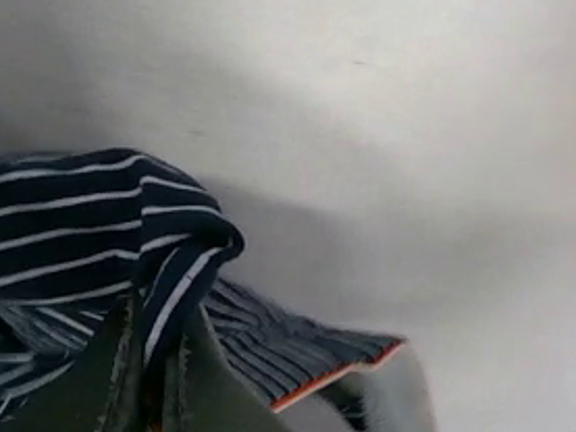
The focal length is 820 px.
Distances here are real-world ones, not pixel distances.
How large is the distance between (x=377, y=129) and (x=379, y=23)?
5.0 cm

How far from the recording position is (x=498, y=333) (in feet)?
1.670

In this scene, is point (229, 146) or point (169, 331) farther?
point (229, 146)

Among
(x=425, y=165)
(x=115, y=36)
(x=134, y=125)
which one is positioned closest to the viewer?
(x=115, y=36)

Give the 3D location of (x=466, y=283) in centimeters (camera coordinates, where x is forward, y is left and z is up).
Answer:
(43.9, -9.2, -3.5)

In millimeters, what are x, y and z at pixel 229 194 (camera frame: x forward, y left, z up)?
(298, 22, 8)

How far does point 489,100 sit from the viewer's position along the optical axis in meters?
0.331

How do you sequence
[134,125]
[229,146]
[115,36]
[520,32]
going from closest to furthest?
[115,36]
[134,125]
[229,146]
[520,32]

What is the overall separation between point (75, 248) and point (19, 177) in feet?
0.078

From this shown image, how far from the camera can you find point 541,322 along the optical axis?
52.6cm

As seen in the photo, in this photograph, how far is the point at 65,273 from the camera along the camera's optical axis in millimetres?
212

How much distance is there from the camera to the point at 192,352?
0.364 ft

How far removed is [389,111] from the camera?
1.004 feet

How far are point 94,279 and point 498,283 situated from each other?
292 mm

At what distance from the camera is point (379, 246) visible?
372mm

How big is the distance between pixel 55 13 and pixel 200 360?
136mm

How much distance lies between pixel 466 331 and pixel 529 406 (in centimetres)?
19.1

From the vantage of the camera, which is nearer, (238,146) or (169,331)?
(169,331)

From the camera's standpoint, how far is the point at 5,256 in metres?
0.205

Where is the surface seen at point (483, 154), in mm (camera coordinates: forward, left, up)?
(356, -82, 26)

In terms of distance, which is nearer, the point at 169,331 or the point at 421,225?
the point at 169,331

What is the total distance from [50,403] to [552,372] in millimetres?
567

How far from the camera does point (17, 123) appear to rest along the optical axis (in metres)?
0.231
